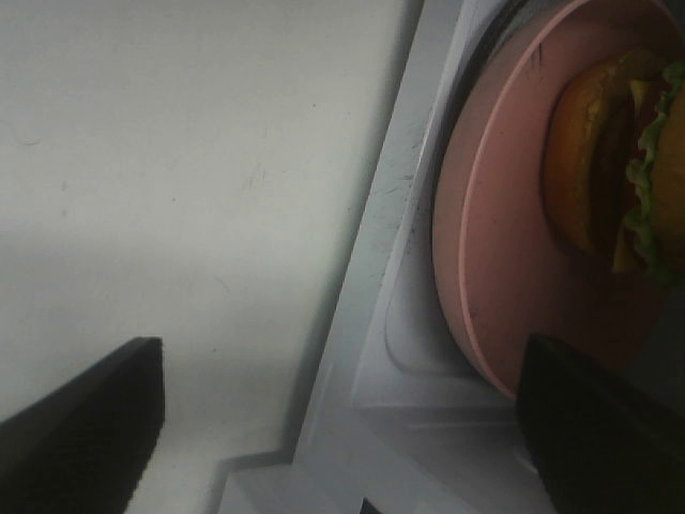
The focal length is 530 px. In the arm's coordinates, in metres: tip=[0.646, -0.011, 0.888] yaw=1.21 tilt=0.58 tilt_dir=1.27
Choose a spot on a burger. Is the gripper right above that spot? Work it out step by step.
Burger: pixel (614, 154)
Going straight down, the gripper lands at: (160, 220)
Offset right in the picture ≈ 0.188 m
Offset up in the picture ≈ 0.025 m
Picture right, in the arm's axes = (cos(yaw), sin(yaw)) = (cos(1.21), sin(1.21)) = (0.353, 0.936)
Picture up, in the arm's axes = (-sin(yaw), cos(yaw)) = (-0.936, 0.353)
Move = offset right × picture right + offset up × picture up = 0.188 × (0.353, 0.936) + 0.025 × (-0.936, 0.353) = (0.043, 0.185) m
Target = tip + move = (0.646, -0.011) + (0.043, 0.185) = (0.689, 0.174) m
Length of the move = √(0.043² + 0.185²) = 0.190 m
Lined up (within 0.02 m)? 0.190 ≥ 0.02, so no
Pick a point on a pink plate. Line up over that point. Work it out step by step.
Pink plate: pixel (512, 283)
Going straight down, the gripper lands at: (160, 220)
Offset right in the picture ≈ 0.161 m
Offset up in the picture ≈ -0.044 m
Picture right, in the arm's axes = (cos(yaw), sin(yaw)) = (cos(1.21), sin(1.21)) = (0.353, 0.936)
Picture up, in the arm's axes = (-sin(yaw), cos(yaw)) = (-0.936, 0.353)
Move = offset right × picture right + offset up × picture up = 0.161 × (0.353, 0.936) + (-0.044) × (-0.936, 0.353) = (0.098, 0.135) m
Target = tip + move = (0.646, -0.011) + (0.098, 0.135) = (0.744, 0.124) m
Length of the move = √(0.098² + 0.135²) = 0.167 m
Lined up before the move (within 0.02 m)? 0.167 ≥ 0.02, so no
